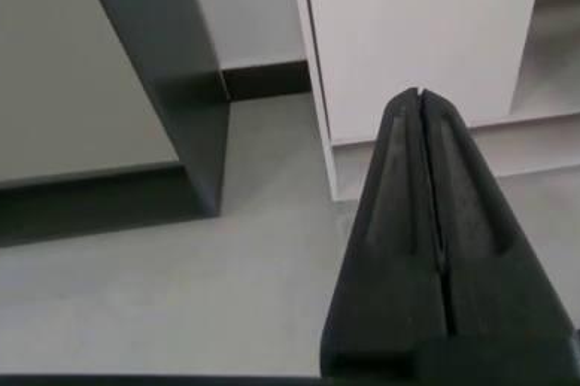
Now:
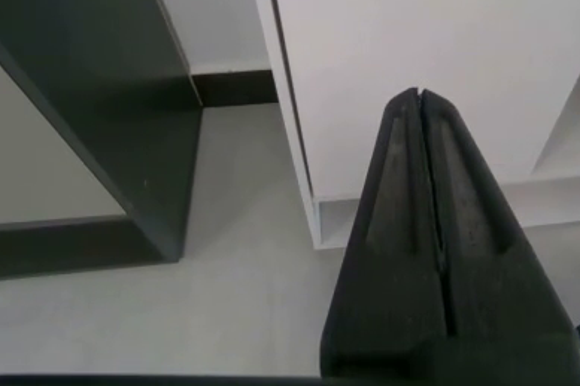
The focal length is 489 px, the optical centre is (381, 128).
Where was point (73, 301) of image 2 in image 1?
[129, 254]
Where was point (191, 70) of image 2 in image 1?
[221, 66]
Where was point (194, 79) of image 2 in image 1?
[223, 74]
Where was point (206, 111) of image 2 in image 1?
[233, 104]
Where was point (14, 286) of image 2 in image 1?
[78, 246]
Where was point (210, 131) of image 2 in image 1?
[237, 122]
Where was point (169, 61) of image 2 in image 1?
[204, 59]
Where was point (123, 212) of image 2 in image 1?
[176, 159]
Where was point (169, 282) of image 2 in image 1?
[210, 235]
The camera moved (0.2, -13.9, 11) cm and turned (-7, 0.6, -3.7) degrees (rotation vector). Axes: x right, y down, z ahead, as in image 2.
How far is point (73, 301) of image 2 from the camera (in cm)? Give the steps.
Match in image 1: (129, 254)
Lens distortion: small
Corrected for the turn = (129, 254) rotated by (7, -0.6, 3.7) degrees = (122, 176)
Parallax in y = 176 - 301 = -125 px
Pixels from centre = 176 - 128 = 48 px
Depth = (focal length * move down - pixels from centre * move ahead) / parallax = (489 * (-13.9) - 48 * 11) / (-125) = (-6797.1 - 528) / (-125) = -7325.1 / (-125) = 58.6 cm
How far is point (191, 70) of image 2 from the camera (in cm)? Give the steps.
Match in image 1: (221, 66)
Lens distortion: small
Corrected for the turn = (221, 66) rotated by (7, -0.6, 3.7) degrees = (218, -7)
Parallax in y = -7 - 70 = -77 px
Pixels from centre = -7 - 128 = -135 px
Depth = (focal length * move down - pixels from centre * move ahead) / parallax = (489 * (-13.9) - (-135) * 11) / (-77) = (-6797.1 - (-1485)) / (-77) = -5312.1 / (-77) = 69.0 cm
